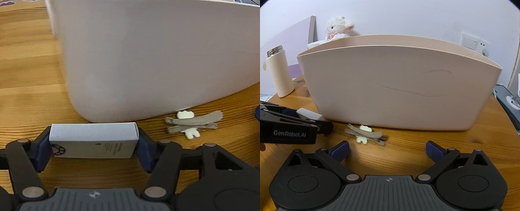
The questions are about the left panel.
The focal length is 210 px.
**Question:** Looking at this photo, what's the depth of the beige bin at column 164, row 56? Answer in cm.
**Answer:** 11.5 cm

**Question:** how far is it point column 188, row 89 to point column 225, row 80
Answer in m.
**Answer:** 0.043 m

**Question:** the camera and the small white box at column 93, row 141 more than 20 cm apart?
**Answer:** no

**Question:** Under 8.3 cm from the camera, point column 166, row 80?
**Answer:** no

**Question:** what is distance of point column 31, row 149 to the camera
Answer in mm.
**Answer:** 102 mm

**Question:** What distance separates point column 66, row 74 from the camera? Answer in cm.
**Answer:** 13.9 cm

